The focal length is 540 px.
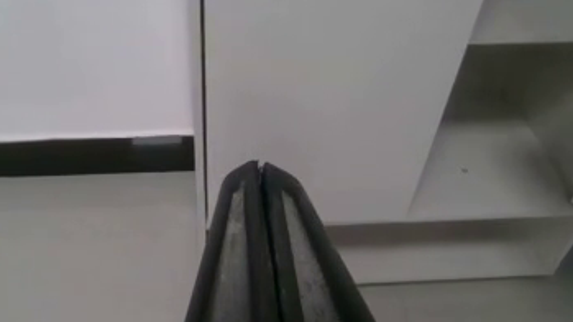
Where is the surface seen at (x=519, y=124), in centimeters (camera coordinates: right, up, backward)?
(27.1, 4.2, -67.3)

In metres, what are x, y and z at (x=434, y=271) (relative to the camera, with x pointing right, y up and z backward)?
(0.172, -0.132, -0.648)

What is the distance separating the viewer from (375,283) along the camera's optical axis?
2.073 feet

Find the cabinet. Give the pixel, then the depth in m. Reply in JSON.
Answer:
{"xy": [352, 50], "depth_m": 0.420}

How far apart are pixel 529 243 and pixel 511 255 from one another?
1.01 inches

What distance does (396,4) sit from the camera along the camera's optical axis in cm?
40.3

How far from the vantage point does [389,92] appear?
45.0cm

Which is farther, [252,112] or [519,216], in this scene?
[519,216]

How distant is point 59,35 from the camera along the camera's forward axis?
23.22 inches

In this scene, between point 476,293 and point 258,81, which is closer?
point 258,81

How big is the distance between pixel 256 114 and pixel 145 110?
277 mm

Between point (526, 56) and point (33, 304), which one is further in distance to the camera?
point (526, 56)

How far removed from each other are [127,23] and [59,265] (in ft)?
0.95

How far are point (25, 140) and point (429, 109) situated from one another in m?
0.49

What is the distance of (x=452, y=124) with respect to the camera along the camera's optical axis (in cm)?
67.3

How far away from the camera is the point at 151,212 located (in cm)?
66.2

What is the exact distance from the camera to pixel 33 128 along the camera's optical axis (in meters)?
0.65

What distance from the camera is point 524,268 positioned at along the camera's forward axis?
0.67 meters
